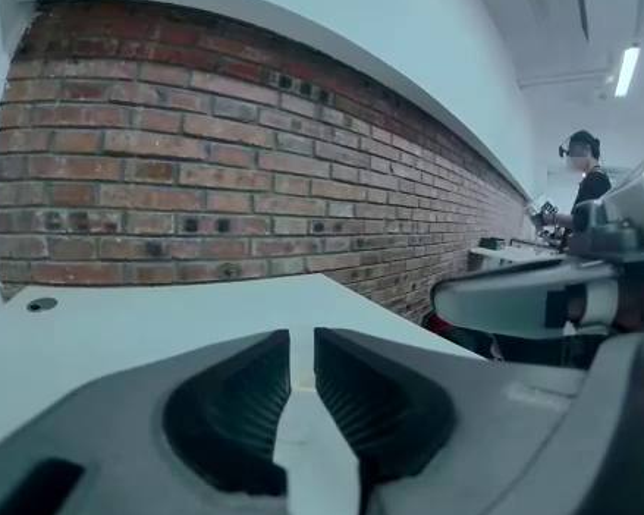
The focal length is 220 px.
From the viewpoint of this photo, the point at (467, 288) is 4.5 in away.
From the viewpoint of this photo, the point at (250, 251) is 22.5 in away.
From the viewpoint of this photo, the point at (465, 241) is 58.9 in away.
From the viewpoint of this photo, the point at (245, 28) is 15.1 in away.
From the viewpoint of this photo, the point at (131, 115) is 12.4 in away.
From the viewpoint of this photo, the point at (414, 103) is 30.2 in away.
